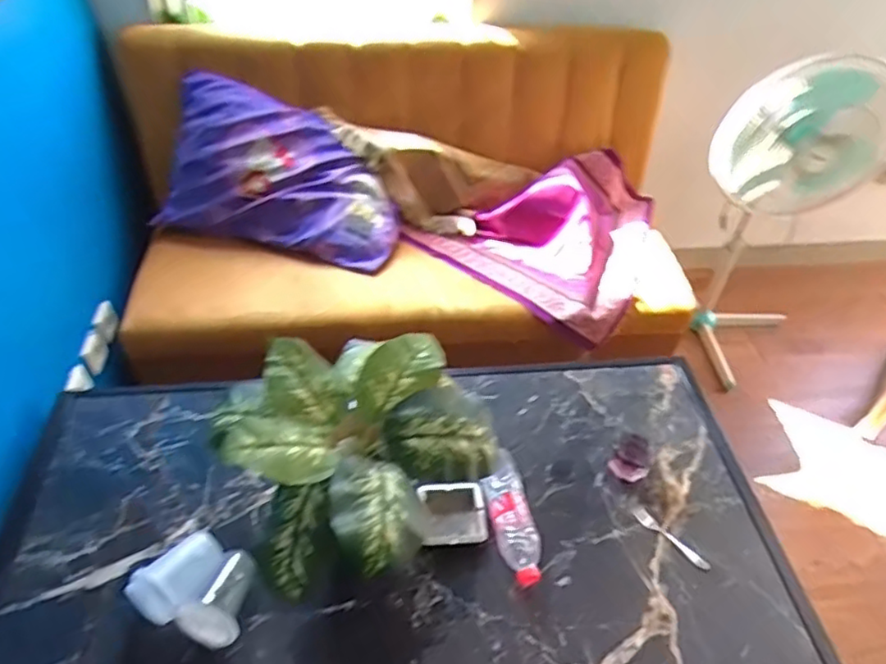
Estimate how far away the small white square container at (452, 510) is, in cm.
104.1
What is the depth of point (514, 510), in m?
0.999
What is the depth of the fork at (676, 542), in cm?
103.5
